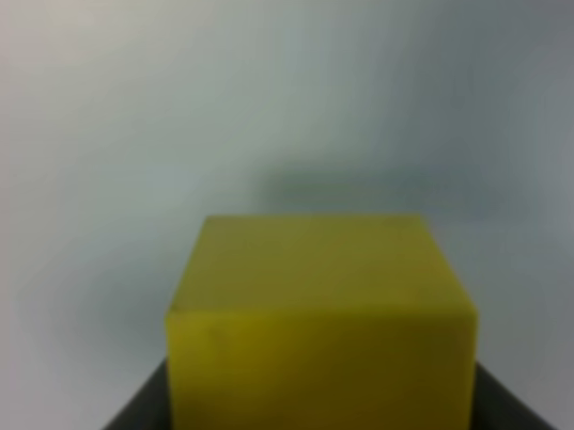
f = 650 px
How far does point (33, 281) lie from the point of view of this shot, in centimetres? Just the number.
16.2
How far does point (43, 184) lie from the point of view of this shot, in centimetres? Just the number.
15.3
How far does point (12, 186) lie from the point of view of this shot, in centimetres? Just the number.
15.3
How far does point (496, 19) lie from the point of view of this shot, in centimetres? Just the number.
15.2
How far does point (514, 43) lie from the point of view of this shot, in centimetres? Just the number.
15.4
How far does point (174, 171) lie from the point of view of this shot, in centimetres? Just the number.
15.6
